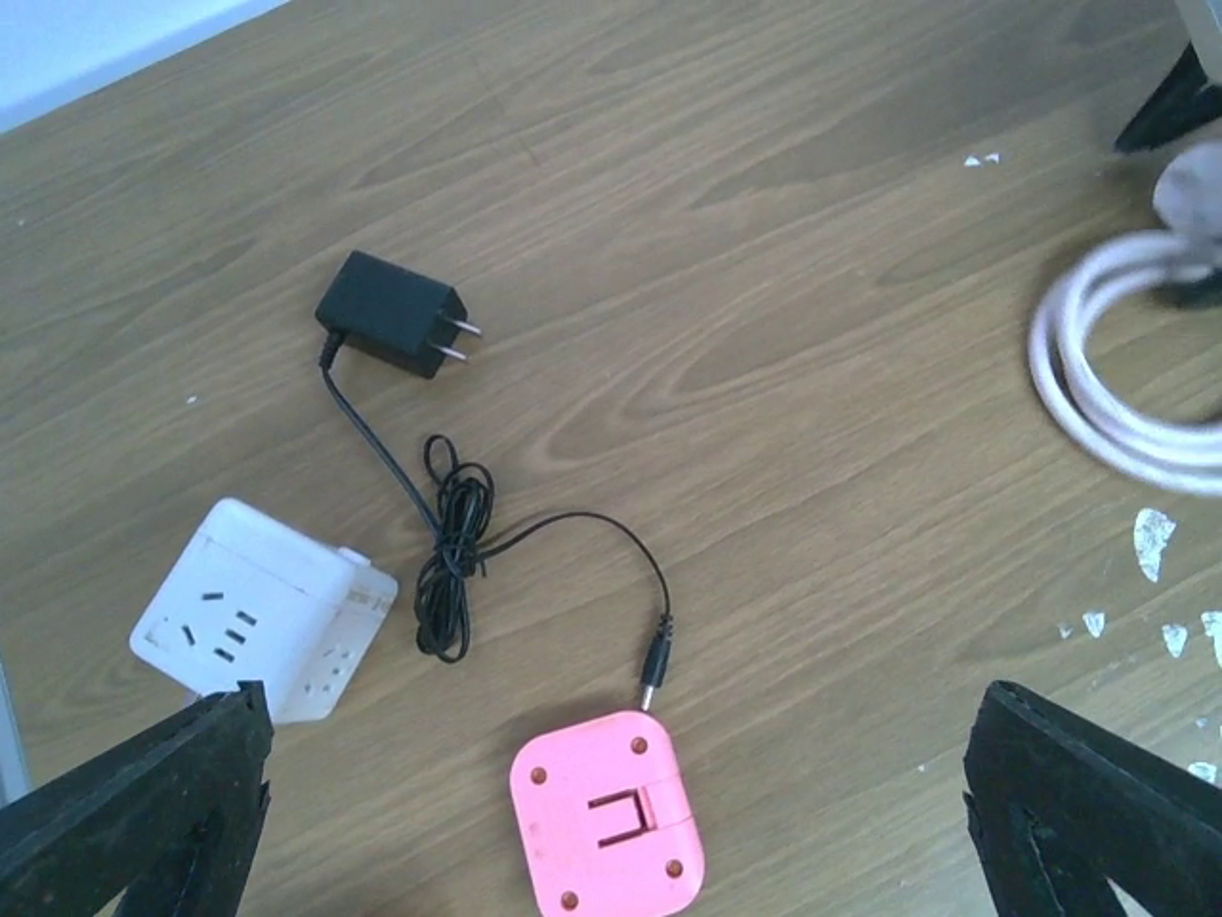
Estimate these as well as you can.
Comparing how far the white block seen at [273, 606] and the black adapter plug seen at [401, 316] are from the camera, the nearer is the white block.
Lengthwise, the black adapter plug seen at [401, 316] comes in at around 0.05 m.
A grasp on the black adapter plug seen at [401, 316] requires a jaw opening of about 0.04 m.
